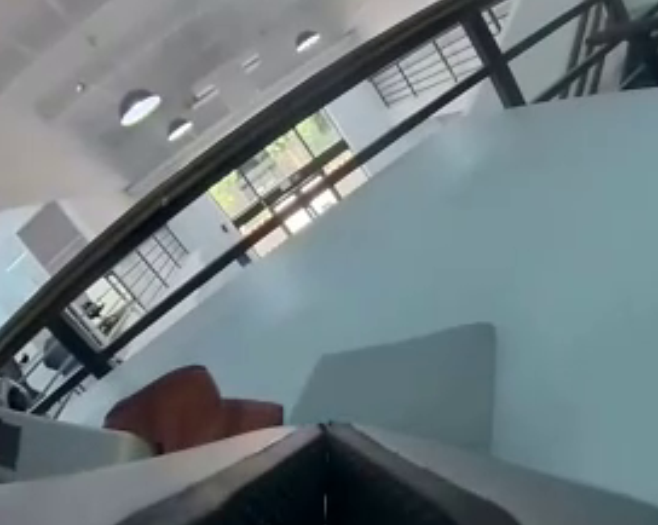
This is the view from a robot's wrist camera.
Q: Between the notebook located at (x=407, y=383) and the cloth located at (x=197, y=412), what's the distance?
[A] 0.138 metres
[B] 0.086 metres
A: [A] 0.138 metres
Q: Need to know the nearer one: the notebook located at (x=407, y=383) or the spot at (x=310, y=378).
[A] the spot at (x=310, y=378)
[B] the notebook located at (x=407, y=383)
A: [B] the notebook located at (x=407, y=383)
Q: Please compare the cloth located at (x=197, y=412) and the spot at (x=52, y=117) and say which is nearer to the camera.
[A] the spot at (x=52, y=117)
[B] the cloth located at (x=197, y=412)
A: [B] the cloth located at (x=197, y=412)
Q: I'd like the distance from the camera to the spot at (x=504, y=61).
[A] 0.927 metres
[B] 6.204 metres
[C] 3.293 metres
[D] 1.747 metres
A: [A] 0.927 metres
